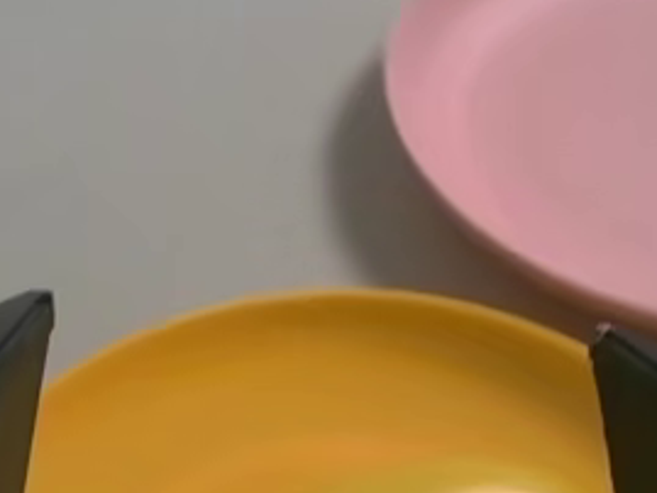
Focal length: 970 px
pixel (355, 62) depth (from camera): 31 centimetres.
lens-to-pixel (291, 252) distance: 26 centimetres.
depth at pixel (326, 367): 23 centimetres.
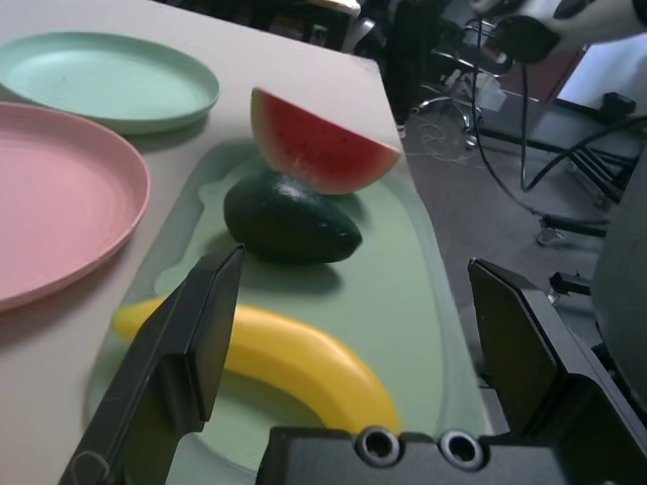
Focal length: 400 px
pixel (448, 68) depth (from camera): 295 centimetres.
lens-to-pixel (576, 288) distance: 165 centimetres.
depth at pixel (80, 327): 21 centimetres.
